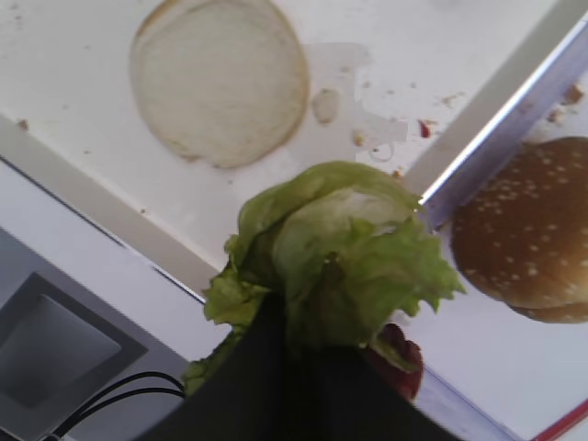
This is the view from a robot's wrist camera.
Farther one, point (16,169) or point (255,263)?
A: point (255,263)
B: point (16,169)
B
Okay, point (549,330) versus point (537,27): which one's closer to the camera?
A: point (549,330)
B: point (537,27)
B
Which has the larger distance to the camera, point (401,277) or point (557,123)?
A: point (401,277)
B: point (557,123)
B
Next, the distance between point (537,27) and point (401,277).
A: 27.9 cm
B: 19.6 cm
B
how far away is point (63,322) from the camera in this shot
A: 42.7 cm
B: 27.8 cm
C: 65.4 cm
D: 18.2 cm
A
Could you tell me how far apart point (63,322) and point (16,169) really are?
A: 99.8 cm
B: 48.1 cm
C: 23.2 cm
C
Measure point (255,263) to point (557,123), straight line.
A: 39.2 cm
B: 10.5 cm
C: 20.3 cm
C
